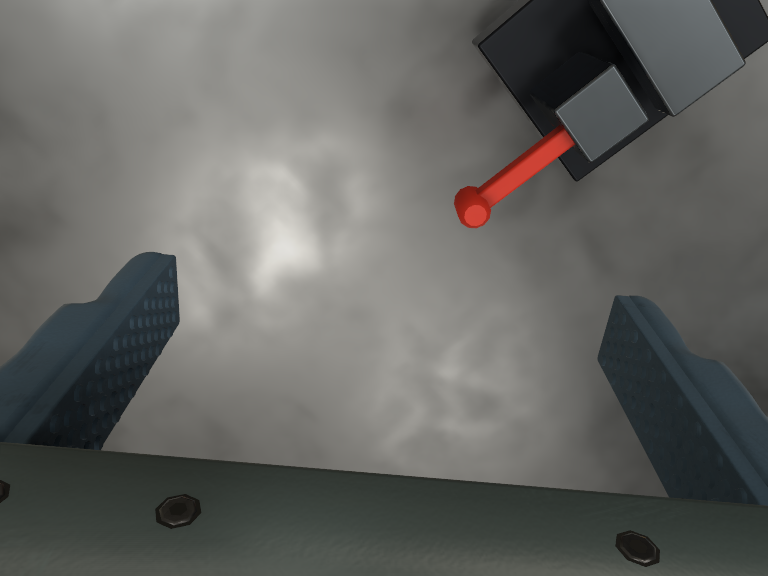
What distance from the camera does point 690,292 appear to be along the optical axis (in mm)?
497

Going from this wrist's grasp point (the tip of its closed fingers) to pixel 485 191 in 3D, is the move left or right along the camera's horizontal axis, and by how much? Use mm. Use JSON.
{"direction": "right", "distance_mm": 52}

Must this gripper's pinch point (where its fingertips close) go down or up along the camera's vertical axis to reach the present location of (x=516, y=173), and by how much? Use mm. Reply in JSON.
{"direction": "up", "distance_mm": 66}

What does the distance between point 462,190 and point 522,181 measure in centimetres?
3.4

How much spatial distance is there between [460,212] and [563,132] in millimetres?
66

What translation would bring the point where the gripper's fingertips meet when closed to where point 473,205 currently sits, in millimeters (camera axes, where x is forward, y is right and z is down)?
(170, 45, -49)

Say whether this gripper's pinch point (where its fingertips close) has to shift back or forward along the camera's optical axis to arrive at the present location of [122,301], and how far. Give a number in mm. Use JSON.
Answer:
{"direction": "back", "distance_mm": 30}

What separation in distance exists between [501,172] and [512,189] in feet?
0.036

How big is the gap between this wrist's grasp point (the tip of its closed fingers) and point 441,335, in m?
0.354

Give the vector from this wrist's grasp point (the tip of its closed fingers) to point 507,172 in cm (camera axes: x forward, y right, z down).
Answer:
(17.1, 6.3, -6.7)

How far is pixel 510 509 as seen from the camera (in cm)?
7.3

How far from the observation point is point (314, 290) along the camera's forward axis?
494 millimetres

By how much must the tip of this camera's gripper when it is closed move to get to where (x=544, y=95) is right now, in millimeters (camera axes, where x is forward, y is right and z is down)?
(180, 85, -110)

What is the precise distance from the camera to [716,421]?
0.376 feet

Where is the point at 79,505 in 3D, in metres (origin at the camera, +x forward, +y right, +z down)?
(0.068, -0.033, 0.023)

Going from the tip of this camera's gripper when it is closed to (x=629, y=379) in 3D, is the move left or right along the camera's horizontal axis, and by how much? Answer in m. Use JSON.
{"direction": "right", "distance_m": 0.055}

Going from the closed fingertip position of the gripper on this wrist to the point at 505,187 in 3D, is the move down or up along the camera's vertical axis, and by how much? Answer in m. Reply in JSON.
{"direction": "up", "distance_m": 0.059}

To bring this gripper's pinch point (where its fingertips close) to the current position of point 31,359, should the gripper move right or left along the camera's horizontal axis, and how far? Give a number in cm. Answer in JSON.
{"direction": "left", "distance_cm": 6.5}

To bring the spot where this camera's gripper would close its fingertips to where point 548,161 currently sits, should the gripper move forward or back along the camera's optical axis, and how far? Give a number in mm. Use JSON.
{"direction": "forward", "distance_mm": 168}

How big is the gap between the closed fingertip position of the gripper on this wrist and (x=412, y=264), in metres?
0.322
